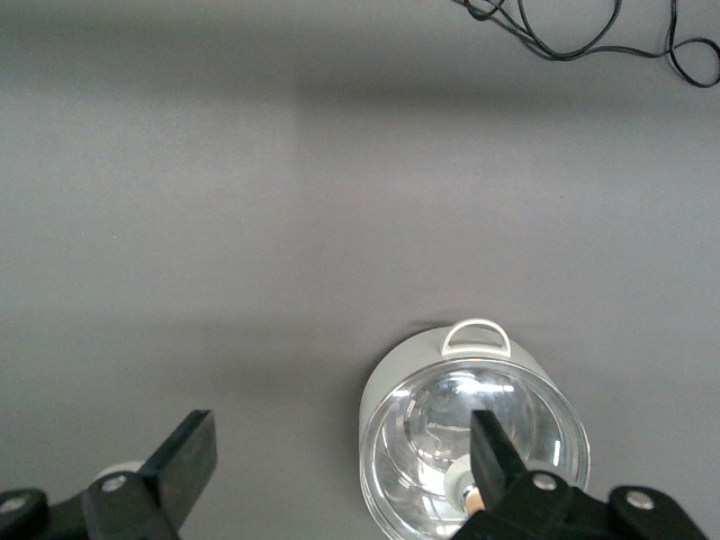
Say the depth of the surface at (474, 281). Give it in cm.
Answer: 56.2 cm
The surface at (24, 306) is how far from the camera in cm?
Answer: 58.2 cm
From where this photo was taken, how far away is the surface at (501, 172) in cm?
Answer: 54.4 cm
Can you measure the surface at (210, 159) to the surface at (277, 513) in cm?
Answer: 49.6 cm
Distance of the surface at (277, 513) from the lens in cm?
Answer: 61.4 cm
